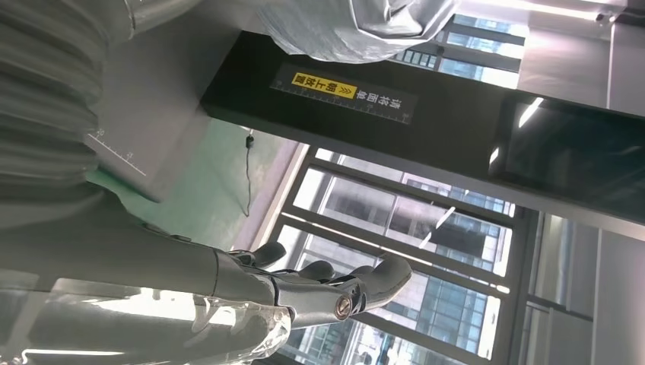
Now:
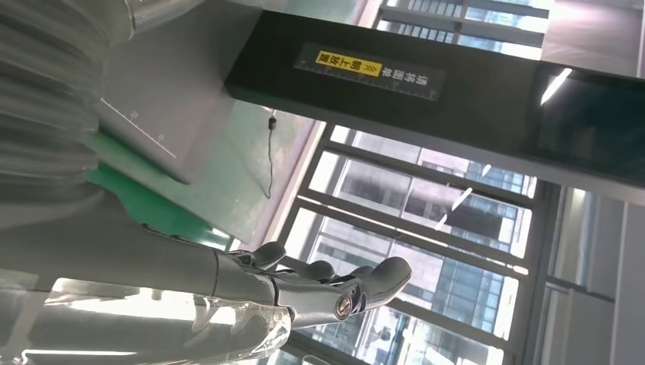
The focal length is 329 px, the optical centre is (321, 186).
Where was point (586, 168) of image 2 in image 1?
[553, 193]
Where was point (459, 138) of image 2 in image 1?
[431, 161]
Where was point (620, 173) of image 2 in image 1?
[585, 199]
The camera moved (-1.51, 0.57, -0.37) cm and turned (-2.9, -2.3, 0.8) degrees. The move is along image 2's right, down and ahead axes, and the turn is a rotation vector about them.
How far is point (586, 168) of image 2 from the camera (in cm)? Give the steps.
Same point in image 1: (553, 193)
Lens distortion: small
Without the rotation = (553, 193) rotated by (2.9, 2.3, -0.8) degrees = (573, 173)
Shift in x = 573 − 586 = -13 px
Pixels from centre = 573 − 321 = 252 px
Depth = (focal length × move right − pixels from centre × move ahead) / shift = (329 × (-1.51) − 252 × (-0.37)) / (-13) = (-496.79 − (-93.24)) / (-13) = -403.55 / (-13) = 31.0 cm
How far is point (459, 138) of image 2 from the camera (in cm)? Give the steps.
Same point in image 1: (431, 161)
Lens distortion: small
Without the rotation = (431, 161) rotated by (2.9, 2.3, -0.8) degrees = (446, 142)
Shift in x = 446 − 459 = -13 px
Pixels from centre = 446 − 321 = 125 px
Depth = (focal length × move right − pixels from centre × move ahead) / shift = (329 × (-1.51) − 125 × (-0.37)) / (-13) = (-496.79 − (-46.25)) / (-13) = -450.54 / (-13) = 34.7 cm
